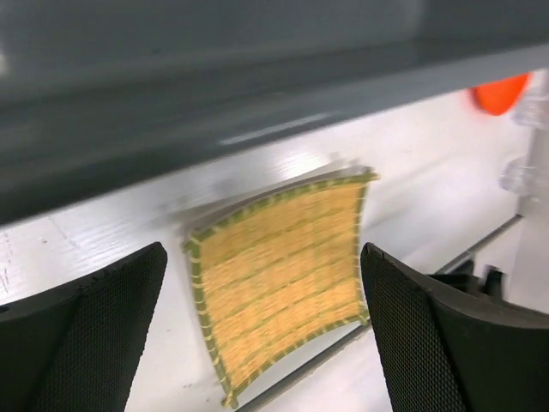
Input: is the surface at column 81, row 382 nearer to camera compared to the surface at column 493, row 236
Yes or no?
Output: yes
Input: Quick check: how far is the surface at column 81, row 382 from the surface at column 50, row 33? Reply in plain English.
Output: Just about 20 cm.
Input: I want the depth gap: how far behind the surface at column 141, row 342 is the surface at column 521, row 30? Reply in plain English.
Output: By about 16 cm.
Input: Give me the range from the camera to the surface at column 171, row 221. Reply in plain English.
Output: Close to 28 cm.
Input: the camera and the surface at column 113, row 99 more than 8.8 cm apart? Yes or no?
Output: yes
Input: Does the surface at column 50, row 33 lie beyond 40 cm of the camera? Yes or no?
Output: no
